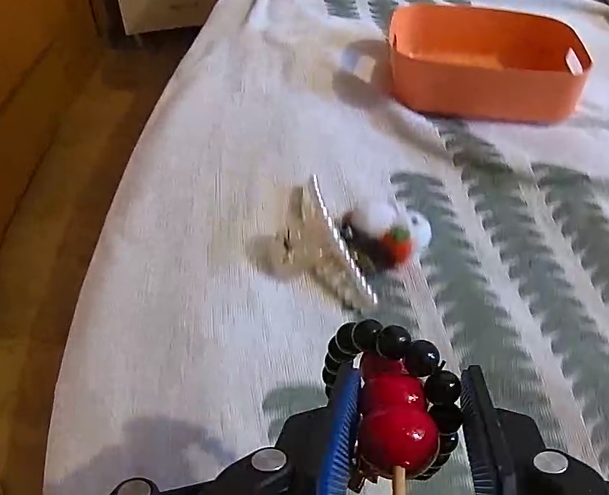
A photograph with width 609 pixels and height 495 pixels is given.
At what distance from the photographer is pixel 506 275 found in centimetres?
29.7

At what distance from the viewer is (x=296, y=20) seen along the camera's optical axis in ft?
1.761

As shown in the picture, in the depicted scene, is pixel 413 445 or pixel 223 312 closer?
pixel 413 445

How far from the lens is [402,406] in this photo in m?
0.099

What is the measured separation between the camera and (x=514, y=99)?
1.207 ft

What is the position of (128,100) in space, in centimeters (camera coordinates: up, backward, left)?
(43.2, -122.9, 54.2)

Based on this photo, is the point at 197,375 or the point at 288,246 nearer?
the point at 197,375

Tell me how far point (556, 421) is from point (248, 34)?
536 mm

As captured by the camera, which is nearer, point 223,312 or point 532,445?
point 532,445

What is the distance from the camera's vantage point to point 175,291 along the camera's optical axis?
0.305 m

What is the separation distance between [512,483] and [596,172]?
1.165ft

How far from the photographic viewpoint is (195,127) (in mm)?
422

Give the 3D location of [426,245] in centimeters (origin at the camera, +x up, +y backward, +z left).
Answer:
(0.2, -31.7, -8.8)

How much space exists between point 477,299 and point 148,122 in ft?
1.276

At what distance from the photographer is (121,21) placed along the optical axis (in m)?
1.364

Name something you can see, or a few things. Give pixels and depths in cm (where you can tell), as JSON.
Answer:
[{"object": "orange bin", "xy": [488, 63]}, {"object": "black bead bracelet", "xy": [394, 344]}, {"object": "fluffy white charm", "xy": [378, 223], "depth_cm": 29.3}, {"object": "red bead charm", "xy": [396, 426], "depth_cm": 9.5}, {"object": "bed", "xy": [225, 199], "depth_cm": 35.2}]

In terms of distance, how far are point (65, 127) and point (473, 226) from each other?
125.1 centimetres

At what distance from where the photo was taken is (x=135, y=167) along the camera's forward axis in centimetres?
41.7
